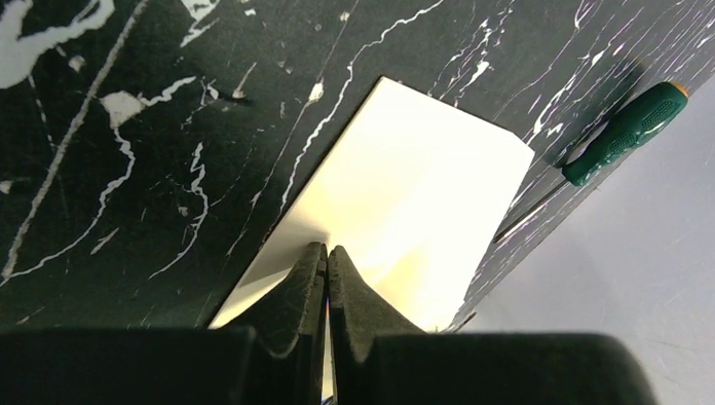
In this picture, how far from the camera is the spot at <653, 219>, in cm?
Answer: 59.2 cm
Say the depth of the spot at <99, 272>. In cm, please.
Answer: 8.9 cm
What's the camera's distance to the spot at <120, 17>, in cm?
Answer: 5.6 cm
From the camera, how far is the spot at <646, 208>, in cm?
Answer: 59.6 cm
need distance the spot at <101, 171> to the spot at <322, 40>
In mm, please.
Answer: 46 mm
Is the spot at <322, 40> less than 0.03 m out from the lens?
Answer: No
